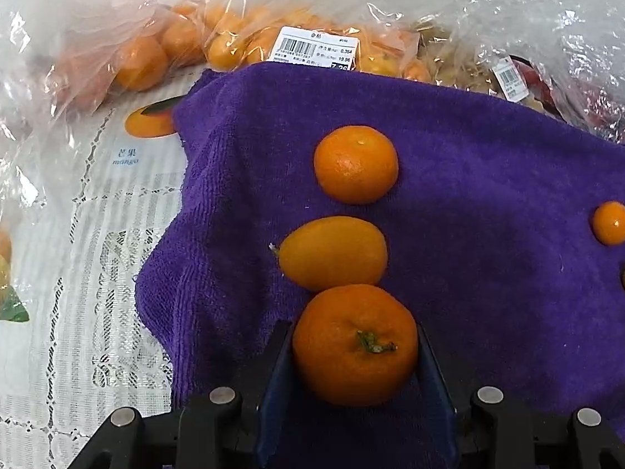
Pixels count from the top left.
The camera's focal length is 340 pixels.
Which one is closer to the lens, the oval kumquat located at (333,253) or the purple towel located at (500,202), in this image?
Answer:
Looks like the oval kumquat.
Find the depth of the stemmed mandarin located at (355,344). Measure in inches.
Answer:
Looks like 3.9 inches.
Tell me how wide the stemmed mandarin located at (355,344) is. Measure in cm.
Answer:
My estimate is 3.9 centimeters.
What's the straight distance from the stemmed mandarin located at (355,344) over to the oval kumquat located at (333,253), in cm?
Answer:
3.7 centimeters or so.
